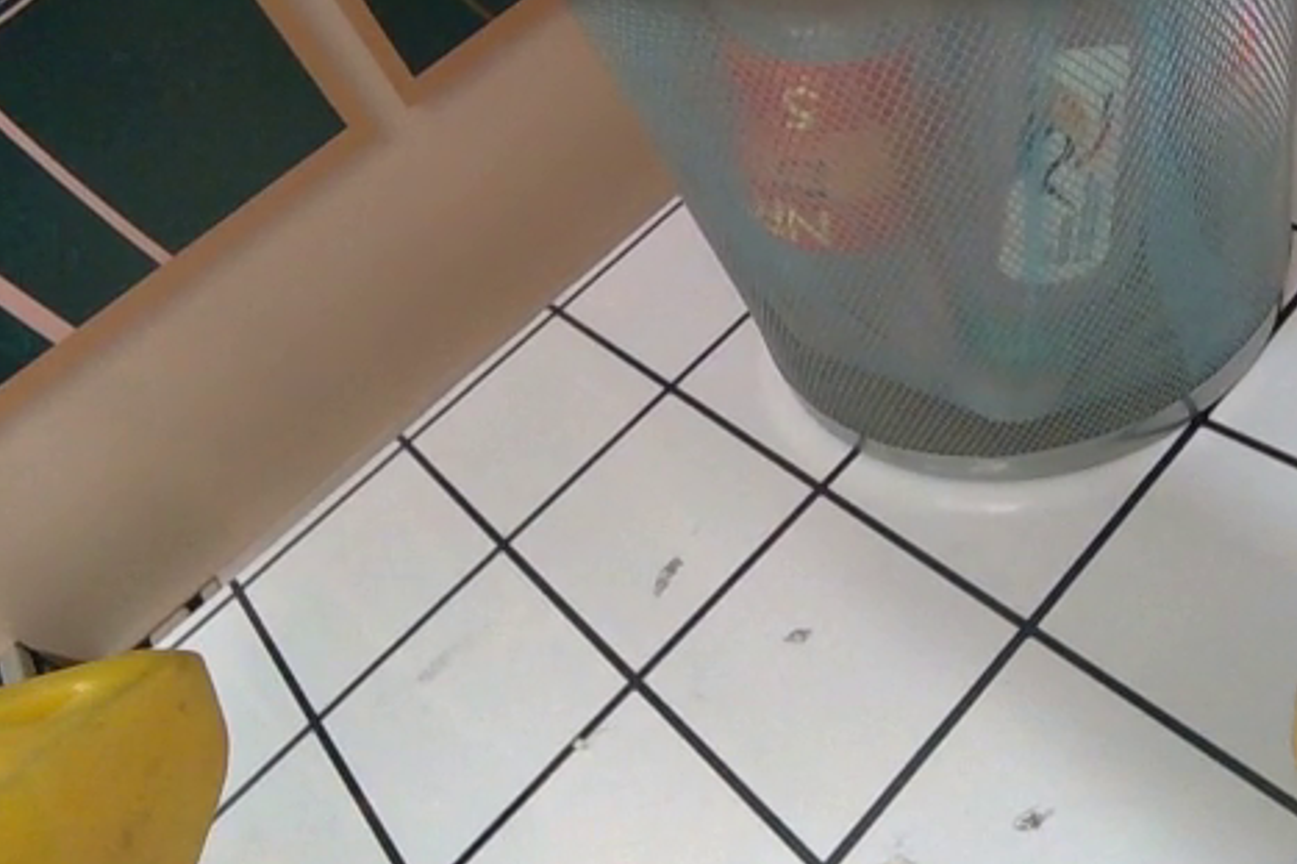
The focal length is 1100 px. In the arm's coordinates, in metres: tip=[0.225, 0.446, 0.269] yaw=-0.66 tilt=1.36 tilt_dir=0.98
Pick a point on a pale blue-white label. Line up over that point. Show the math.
Pale blue-white label: pixel (1065, 159)
Spot straight below the gripper: below the picture
Error right in the picture: about 0.058 m
Error up in the picture: about 0.204 m
Picture right, in the arm's axes = (cos(yaw), sin(yaw)) = (cos(-0.66), sin(-0.66)) = (0.790, -0.613)
Picture up, in the arm's axes = (-sin(yaw), cos(yaw)) = (0.613, 0.790)
Move = error right * picture right + error up * picture up = 0.058 * (0.790, -0.613) + 0.204 * (0.613, 0.790) = (0.171, 0.126) m
Target = tip + move = (0.225, 0.446) + (0.171, 0.126) = (0.396, 0.572) m
Length of the move = sqrt(0.171^2 + 0.126^2) = 0.212 m
Lined up already (within 0.02 m)? 0.212 >= 0.02, so no
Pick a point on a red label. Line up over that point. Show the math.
Red label: pixel (798, 170)
Spot straight below the gripper: below the picture
Error right in the picture: about -0.012 m
Error up in the picture: about 0.215 m
Picture right, in the arm's axes = (cos(yaw), sin(yaw)) = (cos(-0.66), sin(-0.66)) = (0.790, -0.613)
Picture up, in the arm's axes = (-sin(yaw), cos(yaw)) = (0.613, 0.790)
Move = error right * picture right + error up * picture up = -0.012 * (0.790, -0.613) + 0.215 * (0.613, 0.790) = (0.122, 0.177) m
Target = tip + move = (0.225, 0.446) + (0.122, 0.177) = (0.347, 0.623) m
Length of the move = sqrt(0.122^2 + 0.177^2) = 0.215 m
Lined up already (within 0.02 m)? 0.215 >= 0.02, so no
